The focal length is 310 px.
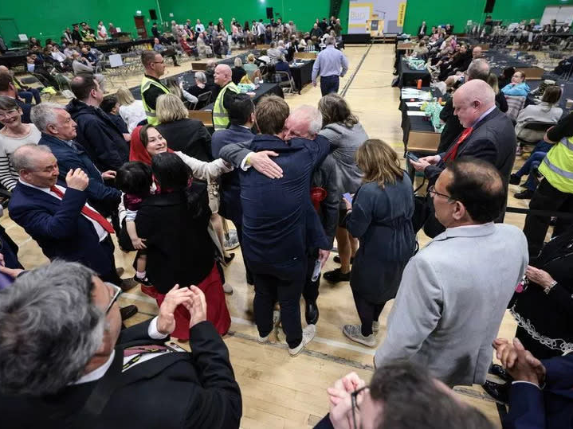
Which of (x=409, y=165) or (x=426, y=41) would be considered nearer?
(x=409, y=165)

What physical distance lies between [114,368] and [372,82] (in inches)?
463

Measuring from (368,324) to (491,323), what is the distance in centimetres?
113

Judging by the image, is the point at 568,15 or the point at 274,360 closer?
the point at 274,360

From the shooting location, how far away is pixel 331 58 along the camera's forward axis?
22.1 feet

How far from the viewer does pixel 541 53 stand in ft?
49.0

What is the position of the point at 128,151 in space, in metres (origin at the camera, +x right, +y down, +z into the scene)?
(-1.69, -0.67, 3.31)

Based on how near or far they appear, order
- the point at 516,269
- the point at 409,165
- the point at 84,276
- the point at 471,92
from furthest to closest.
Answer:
1. the point at 409,165
2. the point at 471,92
3. the point at 516,269
4. the point at 84,276

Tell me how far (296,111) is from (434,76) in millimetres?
8575

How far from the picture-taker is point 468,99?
2.25 meters

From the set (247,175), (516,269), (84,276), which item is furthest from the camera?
(247,175)

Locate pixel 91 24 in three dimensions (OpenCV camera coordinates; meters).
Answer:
(-11.99, -11.72, 19.07)

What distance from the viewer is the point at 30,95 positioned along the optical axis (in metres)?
7.52

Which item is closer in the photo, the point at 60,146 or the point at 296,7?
the point at 60,146

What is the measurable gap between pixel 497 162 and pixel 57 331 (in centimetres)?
264

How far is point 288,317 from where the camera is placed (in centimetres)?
212

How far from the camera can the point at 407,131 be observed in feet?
15.7

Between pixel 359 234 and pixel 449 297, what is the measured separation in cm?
78

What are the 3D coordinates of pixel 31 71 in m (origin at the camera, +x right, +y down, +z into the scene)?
(-8.36, -4.71, 10.21)

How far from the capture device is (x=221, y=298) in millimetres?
2376

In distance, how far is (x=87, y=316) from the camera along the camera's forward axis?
2.52ft

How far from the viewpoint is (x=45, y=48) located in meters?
12.3

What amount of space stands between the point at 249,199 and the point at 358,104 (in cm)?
771
